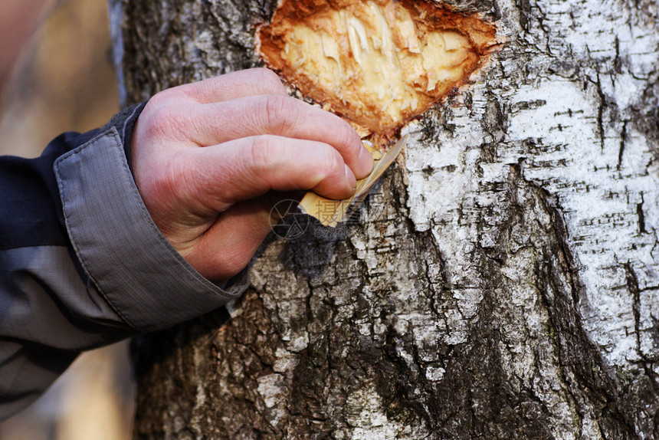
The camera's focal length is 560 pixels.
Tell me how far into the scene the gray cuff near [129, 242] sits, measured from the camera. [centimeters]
~30.8cm.
